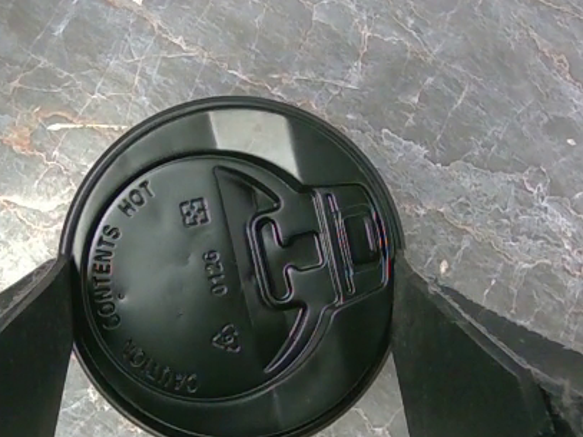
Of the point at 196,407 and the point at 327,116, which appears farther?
the point at 327,116

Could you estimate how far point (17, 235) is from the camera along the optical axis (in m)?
0.245

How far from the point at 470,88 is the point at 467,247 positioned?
0.066m

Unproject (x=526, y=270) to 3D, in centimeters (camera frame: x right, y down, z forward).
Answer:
(9.3, 2.0, 25.7)

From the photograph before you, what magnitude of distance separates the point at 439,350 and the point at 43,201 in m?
0.188

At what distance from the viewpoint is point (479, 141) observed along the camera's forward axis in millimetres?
261

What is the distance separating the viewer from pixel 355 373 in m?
0.143

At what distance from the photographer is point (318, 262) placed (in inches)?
5.74

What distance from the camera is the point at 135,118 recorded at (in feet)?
0.829

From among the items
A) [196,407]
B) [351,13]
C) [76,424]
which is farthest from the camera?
[351,13]

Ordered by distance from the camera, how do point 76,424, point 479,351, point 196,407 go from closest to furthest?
point 479,351 < point 196,407 < point 76,424

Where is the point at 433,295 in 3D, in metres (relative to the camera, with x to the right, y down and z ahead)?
(0.026, 0.014, 0.119)

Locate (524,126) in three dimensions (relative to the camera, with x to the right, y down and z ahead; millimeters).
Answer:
(96, -38, 263)

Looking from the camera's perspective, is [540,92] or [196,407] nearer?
[196,407]

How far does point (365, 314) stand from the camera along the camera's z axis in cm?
14.5

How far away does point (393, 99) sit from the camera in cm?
26.0

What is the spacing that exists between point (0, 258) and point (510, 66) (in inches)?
8.88

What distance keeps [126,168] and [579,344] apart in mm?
197

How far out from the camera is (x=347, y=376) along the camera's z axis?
0.143 metres

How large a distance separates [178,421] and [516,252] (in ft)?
0.549

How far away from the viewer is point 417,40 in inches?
10.38

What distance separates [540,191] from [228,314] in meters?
0.168

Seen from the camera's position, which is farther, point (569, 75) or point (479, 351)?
point (569, 75)
